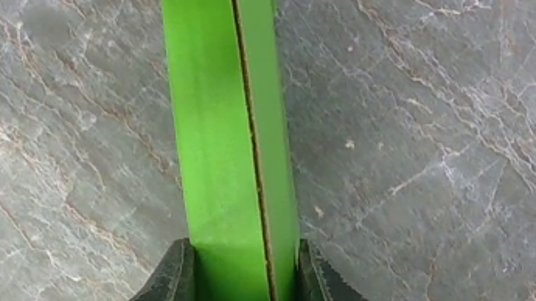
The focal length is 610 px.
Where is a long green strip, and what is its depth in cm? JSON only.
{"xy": [240, 202], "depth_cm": 13.2}
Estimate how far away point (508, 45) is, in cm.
21.7
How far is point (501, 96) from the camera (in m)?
0.217
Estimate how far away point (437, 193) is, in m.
0.217
